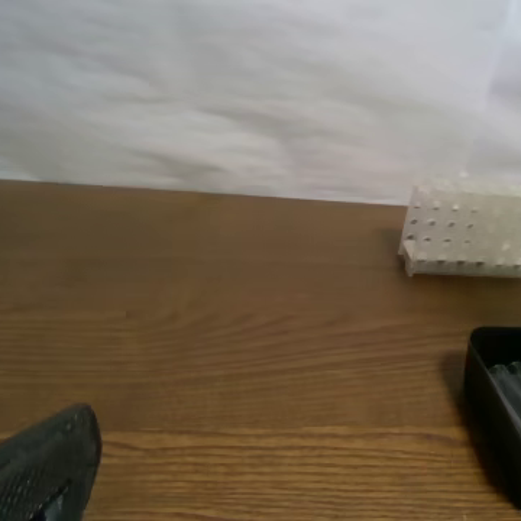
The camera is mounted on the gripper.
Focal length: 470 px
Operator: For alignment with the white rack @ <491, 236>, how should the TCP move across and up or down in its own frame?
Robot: right by 6.4in, down by 4.7in
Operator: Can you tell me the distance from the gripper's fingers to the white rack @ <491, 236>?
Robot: 17.0in
